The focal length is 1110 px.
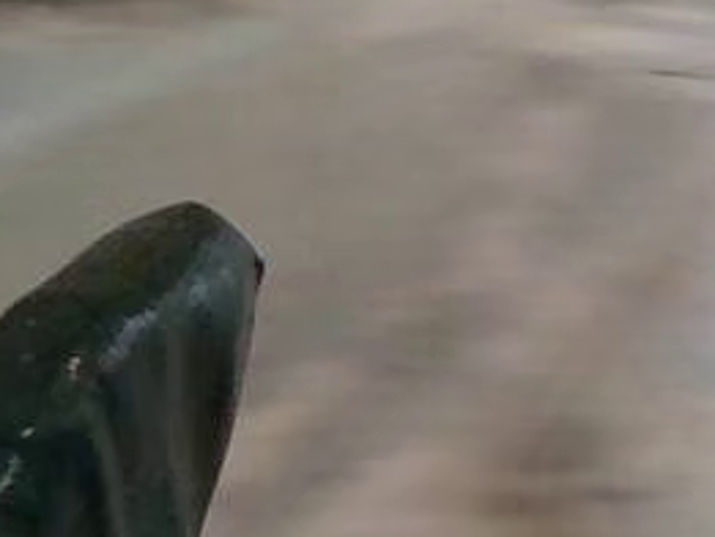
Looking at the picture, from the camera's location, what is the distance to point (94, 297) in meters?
0.082

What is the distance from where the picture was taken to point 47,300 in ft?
0.276

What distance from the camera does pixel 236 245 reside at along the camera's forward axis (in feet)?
0.337

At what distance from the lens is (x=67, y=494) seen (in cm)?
6.7

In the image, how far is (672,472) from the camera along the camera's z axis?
3.049 feet

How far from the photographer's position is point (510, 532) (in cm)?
91.9

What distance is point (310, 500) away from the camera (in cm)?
97.3

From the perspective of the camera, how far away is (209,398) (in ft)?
0.303
